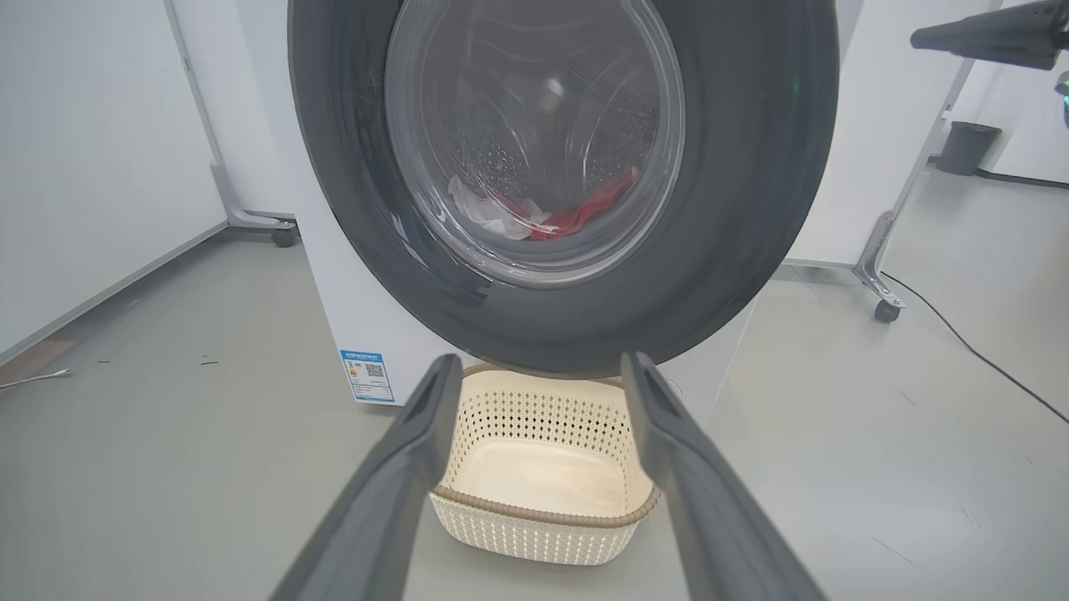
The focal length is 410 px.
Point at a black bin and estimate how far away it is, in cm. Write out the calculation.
Position in the image: (965, 147)
Edges: (953, 173), (978, 125)
Size in pixels = √((978 − 953)² + (173 − 125)²) = 54 px
Physical size ≈ 29.7 cm
Distance from the camera = focal length × physical size / size in pixels = 410 × 29.7 / 54 = 225.5 cm
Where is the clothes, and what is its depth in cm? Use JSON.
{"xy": [574, 217], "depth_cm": 51.1}
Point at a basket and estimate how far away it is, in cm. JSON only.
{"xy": [542, 517], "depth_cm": 40.1}
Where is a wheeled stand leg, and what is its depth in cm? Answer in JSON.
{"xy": [886, 308], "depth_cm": 101.8}
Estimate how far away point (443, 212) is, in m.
0.49
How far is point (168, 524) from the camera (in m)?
0.52
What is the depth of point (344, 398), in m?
0.72
